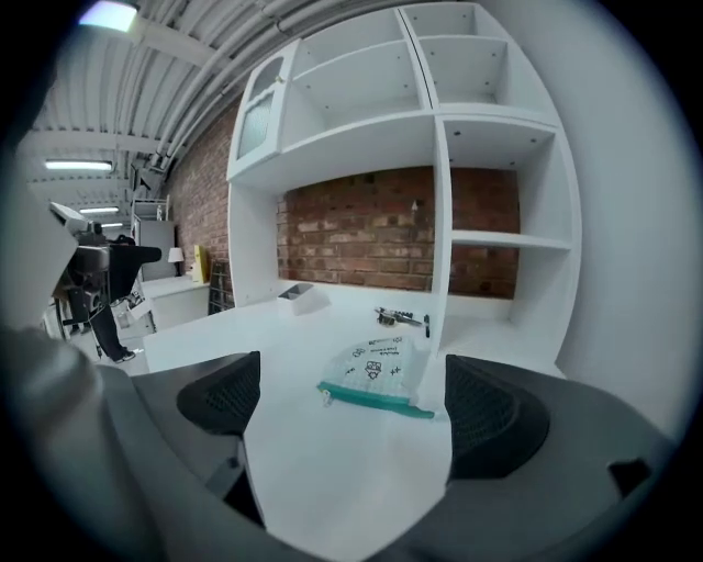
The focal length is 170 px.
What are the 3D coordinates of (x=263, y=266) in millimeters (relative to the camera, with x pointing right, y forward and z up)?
(-401, 700, 56)

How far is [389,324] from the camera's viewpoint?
1.511 ft

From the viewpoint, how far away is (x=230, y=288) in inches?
44.07

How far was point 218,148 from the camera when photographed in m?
1.034

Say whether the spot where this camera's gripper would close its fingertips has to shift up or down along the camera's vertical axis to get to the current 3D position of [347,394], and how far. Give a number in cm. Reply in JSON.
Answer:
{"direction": "down", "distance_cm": 11.6}

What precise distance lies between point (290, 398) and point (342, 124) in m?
0.875

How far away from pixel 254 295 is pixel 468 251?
86.9 centimetres

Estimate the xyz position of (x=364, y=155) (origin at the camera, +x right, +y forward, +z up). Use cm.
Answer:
(3.6, 42.1, 36.1)

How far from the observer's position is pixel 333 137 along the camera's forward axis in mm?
335

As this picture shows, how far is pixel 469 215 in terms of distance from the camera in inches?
19.39

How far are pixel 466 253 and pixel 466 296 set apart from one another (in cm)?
16.3

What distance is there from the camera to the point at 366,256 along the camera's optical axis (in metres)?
0.665

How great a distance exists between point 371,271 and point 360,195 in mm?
311

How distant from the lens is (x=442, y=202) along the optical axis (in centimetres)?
28.4

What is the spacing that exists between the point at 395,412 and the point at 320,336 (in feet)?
0.868

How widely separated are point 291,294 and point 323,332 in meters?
0.228

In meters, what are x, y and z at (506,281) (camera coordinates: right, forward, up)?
(0.556, 0.469, -0.011)

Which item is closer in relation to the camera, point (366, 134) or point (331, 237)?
point (366, 134)

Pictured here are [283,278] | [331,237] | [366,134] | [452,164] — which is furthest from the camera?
[283,278]

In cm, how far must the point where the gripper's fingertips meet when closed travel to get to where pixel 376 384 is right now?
16.0

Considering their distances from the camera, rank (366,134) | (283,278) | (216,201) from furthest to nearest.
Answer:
(216,201)
(283,278)
(366,134)

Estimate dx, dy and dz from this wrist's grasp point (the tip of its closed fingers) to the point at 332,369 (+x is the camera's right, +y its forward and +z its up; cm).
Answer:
(-2.5, 14.9, -9.9)

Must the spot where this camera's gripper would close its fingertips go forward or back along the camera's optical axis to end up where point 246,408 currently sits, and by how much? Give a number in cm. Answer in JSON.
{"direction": "back", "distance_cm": 4.9}

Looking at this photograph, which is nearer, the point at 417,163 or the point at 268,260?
the point at 417,163

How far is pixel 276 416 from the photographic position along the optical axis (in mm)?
181

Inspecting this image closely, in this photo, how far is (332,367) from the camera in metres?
0.260
